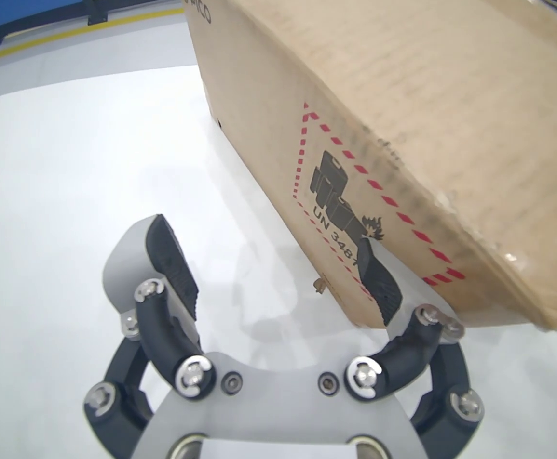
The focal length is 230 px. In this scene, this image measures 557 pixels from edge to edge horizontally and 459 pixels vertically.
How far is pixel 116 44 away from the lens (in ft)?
4.324

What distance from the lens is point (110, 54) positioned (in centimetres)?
127.5

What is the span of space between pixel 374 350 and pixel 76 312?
26.3 cm

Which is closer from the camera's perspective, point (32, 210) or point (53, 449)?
point (53, 449)

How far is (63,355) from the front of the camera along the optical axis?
0.604ft

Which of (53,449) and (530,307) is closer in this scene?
(530,307)

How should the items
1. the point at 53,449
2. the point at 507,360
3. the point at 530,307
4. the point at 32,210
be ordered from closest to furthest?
the point at 530,307 → the point at 53,449 → the point at 507,360 → the point at 32,210

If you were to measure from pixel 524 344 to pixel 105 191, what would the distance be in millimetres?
458

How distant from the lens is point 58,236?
224 millimetres

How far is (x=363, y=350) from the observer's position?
196mm

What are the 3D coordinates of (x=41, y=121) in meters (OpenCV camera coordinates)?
(-0.312, -0.141, 0.280)

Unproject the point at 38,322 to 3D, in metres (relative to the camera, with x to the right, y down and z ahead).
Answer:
(-0.211, 0.082, 0.193)

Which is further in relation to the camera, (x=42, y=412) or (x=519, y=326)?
(x=519, y=326)

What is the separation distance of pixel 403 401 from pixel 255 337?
130 millimetres

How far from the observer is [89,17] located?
1412 mm

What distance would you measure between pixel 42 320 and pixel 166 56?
1.614 m

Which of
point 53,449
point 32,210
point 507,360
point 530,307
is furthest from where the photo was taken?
point 32,210

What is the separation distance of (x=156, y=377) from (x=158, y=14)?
2.214 metres

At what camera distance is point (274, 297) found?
210mm

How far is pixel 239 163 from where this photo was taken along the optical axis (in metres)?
0.266

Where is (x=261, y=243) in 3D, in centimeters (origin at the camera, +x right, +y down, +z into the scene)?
(-1.7, 1.4, 23.0)

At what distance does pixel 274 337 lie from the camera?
0.198 metres

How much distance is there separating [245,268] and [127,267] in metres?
0.141
